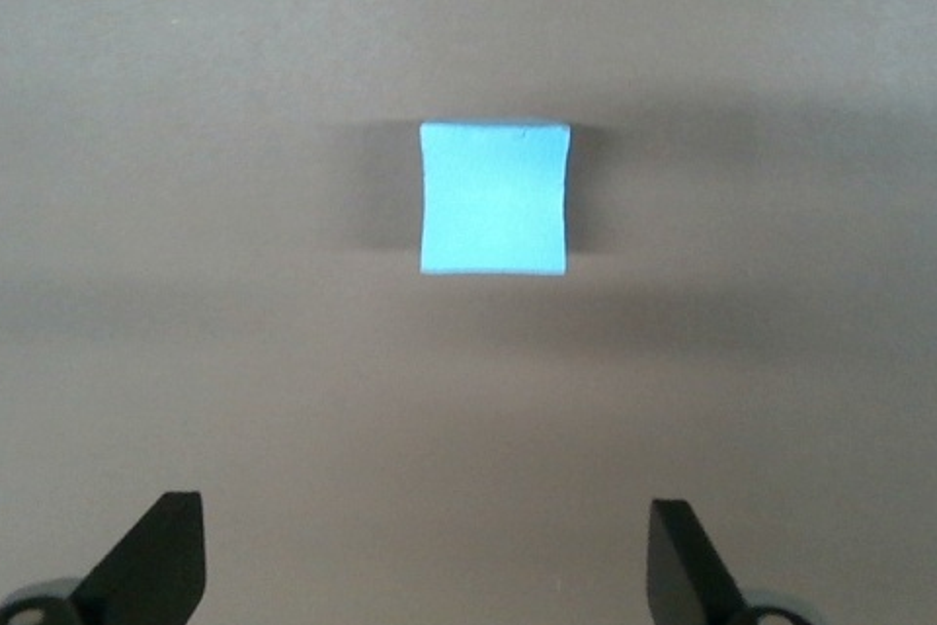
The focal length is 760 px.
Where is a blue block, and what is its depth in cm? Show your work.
Position in the image: (492, 174)
Endpoints: (492, 271), (495, 125)
Apparent span = sqrt((495 - 492)**2 + (271 - 125)**2) = 146 px
True span ~ 5.7 cm
Distance from the camera = focal length * true span / apparent span = 760 * 5.7 / 146 = 29.7 cm
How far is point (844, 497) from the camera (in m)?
0.388
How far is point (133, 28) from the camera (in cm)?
34.4
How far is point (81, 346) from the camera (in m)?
0.378
